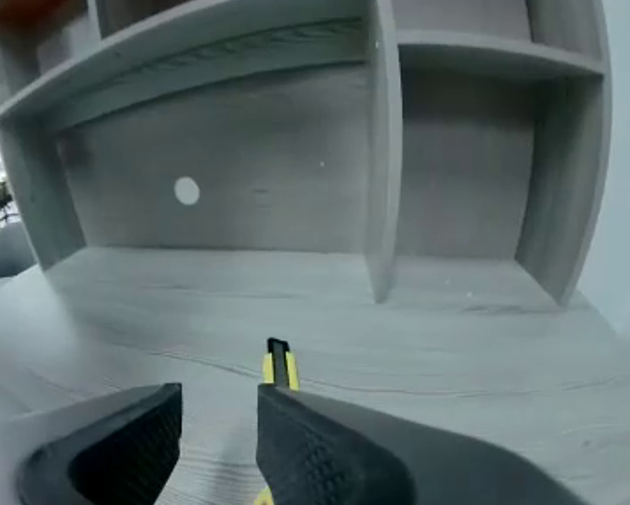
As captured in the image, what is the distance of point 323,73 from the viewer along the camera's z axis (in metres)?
0.327

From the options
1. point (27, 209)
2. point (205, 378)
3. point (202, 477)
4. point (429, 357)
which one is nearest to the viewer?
point (202, 477)

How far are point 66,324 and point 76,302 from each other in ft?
0.176

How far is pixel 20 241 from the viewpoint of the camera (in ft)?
1.530

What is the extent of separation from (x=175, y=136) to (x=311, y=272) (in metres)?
0.303

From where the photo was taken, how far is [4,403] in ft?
0.389

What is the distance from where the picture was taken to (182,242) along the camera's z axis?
44.9 centimetres

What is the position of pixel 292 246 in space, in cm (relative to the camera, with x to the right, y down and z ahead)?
(-3.6, -1.0, 44.0)

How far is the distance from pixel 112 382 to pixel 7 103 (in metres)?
0.488

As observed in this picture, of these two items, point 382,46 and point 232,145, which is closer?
point 382,46

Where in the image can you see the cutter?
(281, 364)

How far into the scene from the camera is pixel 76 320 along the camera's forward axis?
24.6cm

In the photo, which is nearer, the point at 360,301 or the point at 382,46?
the point at 382,46

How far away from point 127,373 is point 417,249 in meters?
0.430

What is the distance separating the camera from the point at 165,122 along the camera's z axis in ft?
1.161

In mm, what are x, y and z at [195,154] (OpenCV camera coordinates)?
(-183, -161, 379)

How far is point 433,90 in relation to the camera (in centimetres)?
34.2

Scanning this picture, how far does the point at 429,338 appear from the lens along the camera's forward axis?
0.271 metres
